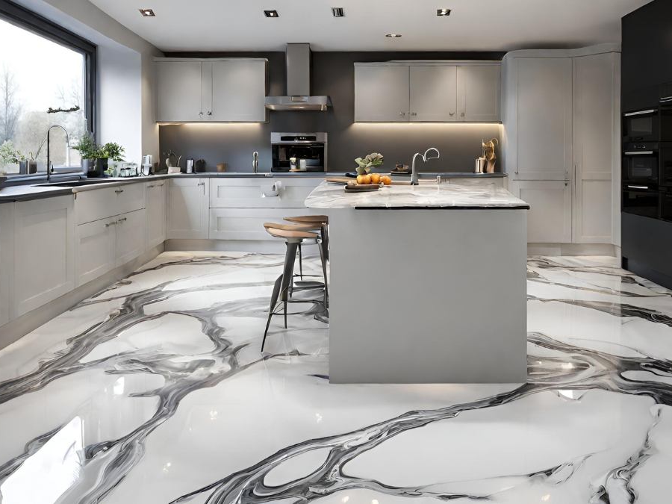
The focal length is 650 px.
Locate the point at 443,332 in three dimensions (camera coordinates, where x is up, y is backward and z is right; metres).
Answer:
(-0.38, -3.05, 0.50)

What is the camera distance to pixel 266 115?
7.67m

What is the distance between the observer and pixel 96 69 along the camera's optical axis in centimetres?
700

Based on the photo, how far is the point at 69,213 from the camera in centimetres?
438

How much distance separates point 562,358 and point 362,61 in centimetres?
532

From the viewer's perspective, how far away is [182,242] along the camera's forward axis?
304 inches

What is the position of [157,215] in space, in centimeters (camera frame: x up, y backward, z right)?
(40, -701, -193)

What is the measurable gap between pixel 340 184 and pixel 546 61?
353 centimetres

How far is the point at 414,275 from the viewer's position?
303 centimetres

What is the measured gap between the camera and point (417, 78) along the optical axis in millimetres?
7582

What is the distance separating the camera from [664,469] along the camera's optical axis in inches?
84.9

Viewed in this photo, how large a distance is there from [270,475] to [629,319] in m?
3.12

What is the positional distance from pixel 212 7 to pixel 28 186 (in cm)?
238

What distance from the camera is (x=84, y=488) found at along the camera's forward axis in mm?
2023

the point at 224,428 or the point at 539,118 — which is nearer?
the point at 224,428

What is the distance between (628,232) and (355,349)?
4133mm

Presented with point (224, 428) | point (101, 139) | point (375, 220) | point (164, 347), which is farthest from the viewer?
point (101, 139)

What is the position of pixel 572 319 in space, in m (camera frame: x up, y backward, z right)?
(-0.45, -4.32, 1.57)

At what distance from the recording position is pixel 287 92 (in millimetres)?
7449

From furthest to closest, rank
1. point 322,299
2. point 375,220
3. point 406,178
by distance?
point 406,178 → point 322,299 → point 375,220

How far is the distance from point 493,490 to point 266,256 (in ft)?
18.1

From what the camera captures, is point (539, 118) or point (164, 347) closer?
point (164, 347)
